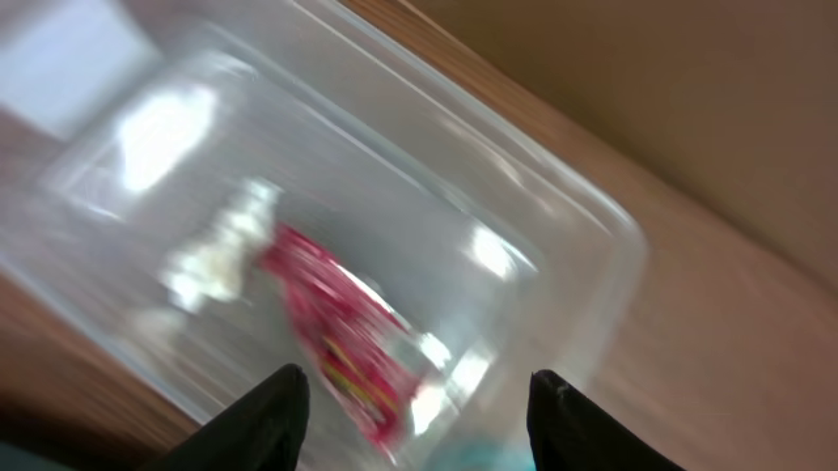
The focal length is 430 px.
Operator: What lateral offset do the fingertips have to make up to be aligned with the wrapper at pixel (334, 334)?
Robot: 0.052 m to the left
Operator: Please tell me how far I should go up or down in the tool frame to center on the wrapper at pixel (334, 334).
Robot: 0.097 m down
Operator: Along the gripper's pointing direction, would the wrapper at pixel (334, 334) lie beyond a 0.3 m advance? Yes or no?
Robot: no
